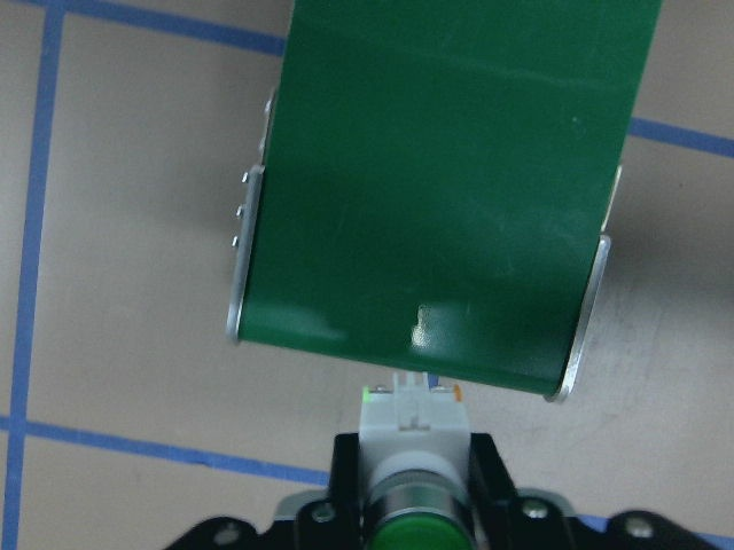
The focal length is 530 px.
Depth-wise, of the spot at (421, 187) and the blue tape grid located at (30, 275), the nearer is the spot at (421, 187).
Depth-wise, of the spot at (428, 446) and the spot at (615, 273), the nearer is the spot at (428, 446).
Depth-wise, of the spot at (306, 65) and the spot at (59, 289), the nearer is the spot at (306, 65).
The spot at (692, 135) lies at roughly 12 inches from the camera.
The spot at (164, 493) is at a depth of 13 inches.
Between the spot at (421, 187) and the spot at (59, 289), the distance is 9 inches.
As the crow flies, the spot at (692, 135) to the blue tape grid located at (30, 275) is 15 inches.
